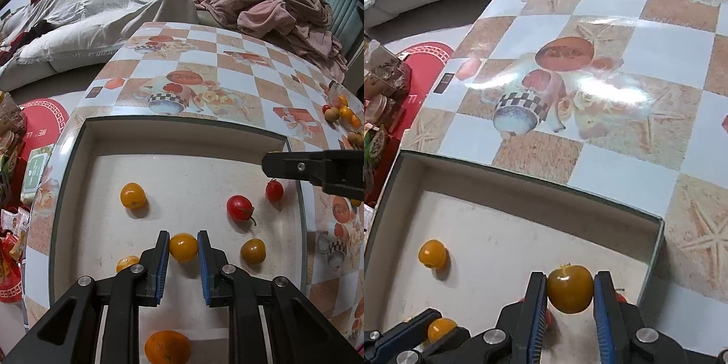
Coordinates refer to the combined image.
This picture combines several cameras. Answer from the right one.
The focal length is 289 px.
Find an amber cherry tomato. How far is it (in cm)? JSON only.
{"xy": [569, 289], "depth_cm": 11.6}
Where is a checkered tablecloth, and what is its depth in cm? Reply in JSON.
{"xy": [716, 76], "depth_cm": 17.0}
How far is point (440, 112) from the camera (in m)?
0.25
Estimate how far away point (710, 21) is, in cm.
18.0
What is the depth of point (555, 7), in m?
0.24
